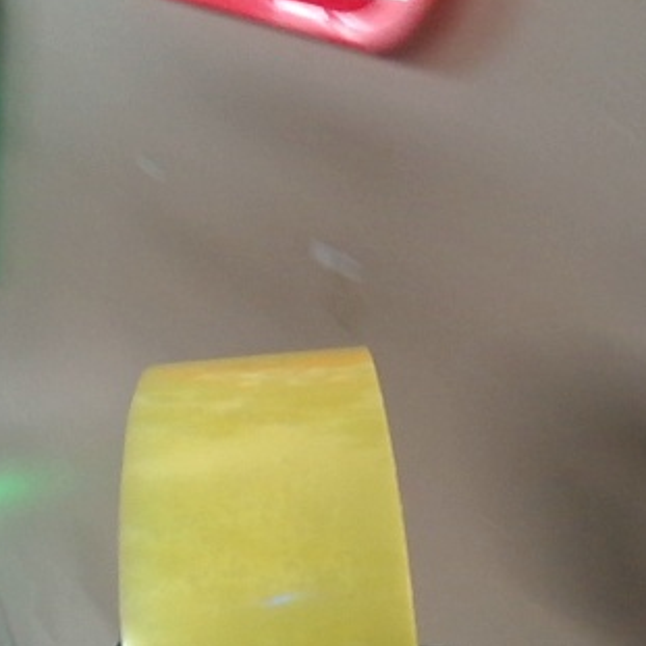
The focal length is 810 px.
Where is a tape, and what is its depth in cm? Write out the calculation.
Position in the image: (264, 574)
Endpoints: (121, 624), (411, 595)
Size in pixels = √((411 - 121)² + (624 - 595)²) = 291 px
Real size ≈ 5.0 cm
Distance from the camera = focal length × real size / size in pixels = 810 × 5.0 / 291 = 13.9 cm
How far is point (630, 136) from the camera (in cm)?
32.0
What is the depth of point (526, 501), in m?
0.382
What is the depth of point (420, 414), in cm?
42.3
